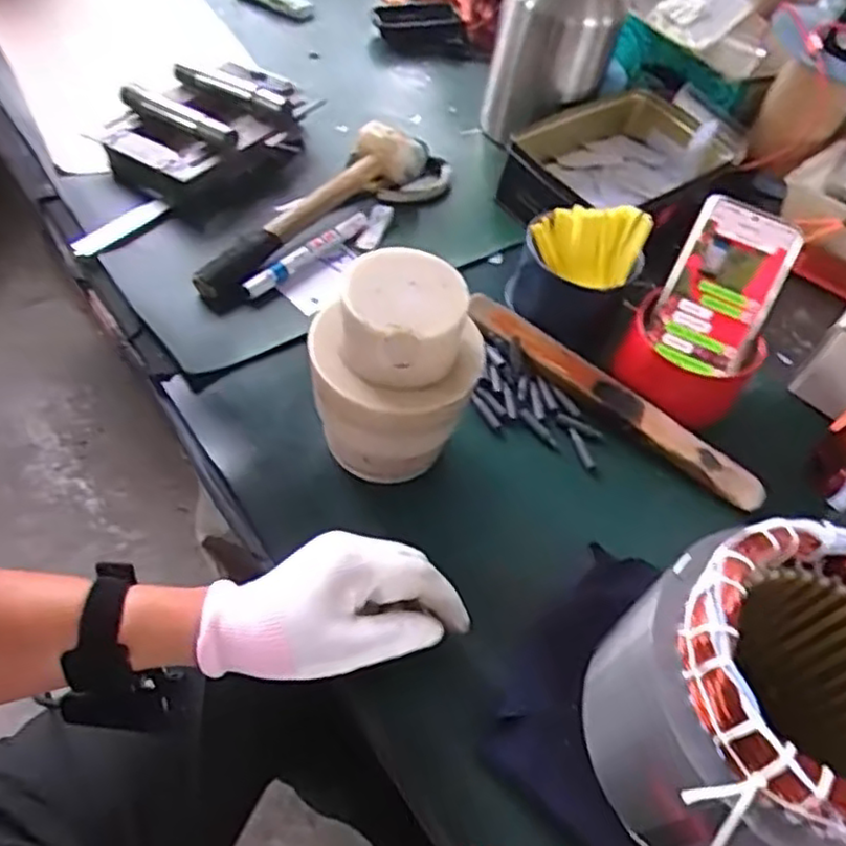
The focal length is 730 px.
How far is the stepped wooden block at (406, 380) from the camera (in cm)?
49.5
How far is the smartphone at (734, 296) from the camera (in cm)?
59.4
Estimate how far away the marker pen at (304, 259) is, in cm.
65.4
